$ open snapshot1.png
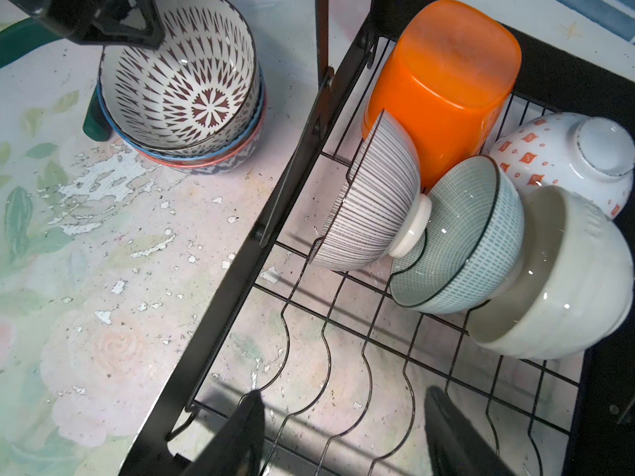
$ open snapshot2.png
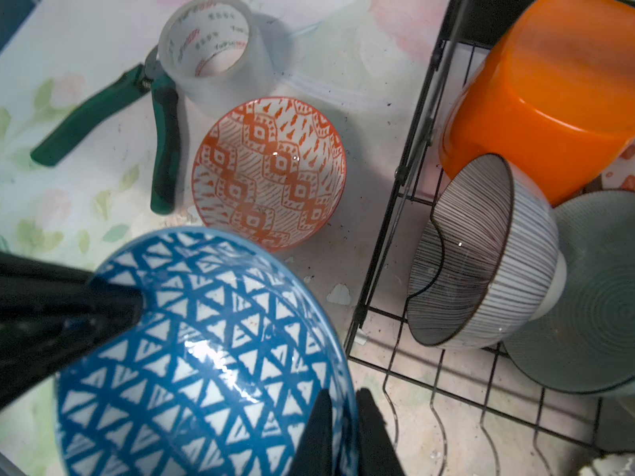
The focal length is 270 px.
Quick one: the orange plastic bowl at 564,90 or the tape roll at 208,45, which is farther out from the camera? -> the tape roll
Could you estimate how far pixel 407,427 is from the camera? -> 20 centimetres
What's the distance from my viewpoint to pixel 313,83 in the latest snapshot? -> 29 centimetres
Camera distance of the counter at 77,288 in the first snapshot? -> 25 centimetres
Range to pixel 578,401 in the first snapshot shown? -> 19 centimetres
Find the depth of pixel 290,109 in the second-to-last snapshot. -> 30 centimetres
